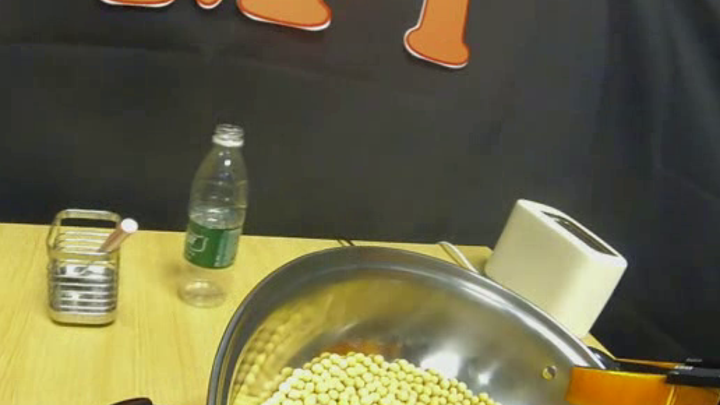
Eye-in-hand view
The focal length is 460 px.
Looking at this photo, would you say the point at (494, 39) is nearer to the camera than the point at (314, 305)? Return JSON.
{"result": false}

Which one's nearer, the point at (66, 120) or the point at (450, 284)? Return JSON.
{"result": "point at (450, 284)"}

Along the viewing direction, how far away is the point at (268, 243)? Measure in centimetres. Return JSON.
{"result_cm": 70.9}

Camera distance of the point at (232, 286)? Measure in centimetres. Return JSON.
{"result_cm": 55.5}

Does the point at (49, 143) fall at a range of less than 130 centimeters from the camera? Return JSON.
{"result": true}

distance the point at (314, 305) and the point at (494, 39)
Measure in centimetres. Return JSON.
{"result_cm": 82.6}

